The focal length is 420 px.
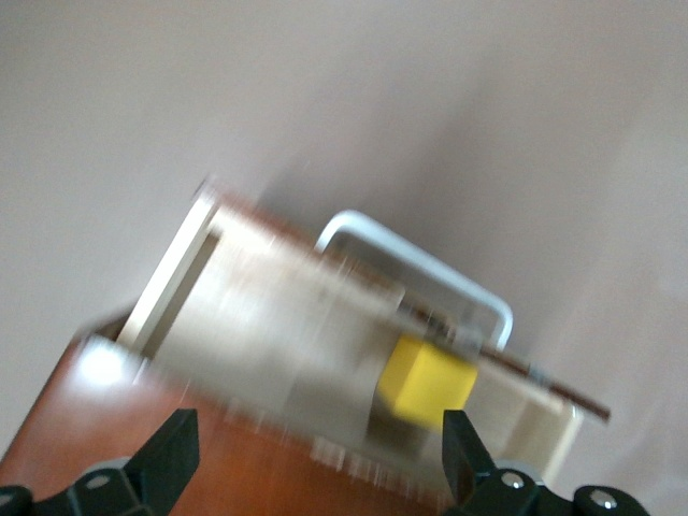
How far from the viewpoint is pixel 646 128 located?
0.511 m

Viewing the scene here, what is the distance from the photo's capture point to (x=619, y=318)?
519 mm

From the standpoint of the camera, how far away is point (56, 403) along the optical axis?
211 mm

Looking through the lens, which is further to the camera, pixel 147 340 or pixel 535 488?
pixel 147 340

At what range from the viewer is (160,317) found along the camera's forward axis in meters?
0.277

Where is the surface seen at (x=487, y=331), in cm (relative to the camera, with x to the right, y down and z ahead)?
(16.3, 8.0, 48.5)

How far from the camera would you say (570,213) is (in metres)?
0.497

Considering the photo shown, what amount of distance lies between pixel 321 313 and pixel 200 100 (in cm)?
25.4

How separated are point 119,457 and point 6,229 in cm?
29.2

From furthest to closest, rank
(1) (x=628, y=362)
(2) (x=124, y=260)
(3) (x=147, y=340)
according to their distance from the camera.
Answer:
(1) (x=628, y=362) → (2) (x=124, y=260) → (3) (x=147, y=340)

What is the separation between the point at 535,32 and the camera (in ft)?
1.558

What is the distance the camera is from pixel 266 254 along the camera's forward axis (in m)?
0.294

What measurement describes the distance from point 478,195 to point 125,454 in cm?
41.0

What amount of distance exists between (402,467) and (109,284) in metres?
0.319

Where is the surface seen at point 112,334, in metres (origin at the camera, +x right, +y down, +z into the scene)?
(-0.131, 0.040, 0.230)

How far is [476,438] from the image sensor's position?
0.413 ft

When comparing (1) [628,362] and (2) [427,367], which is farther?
(1) [628,362]
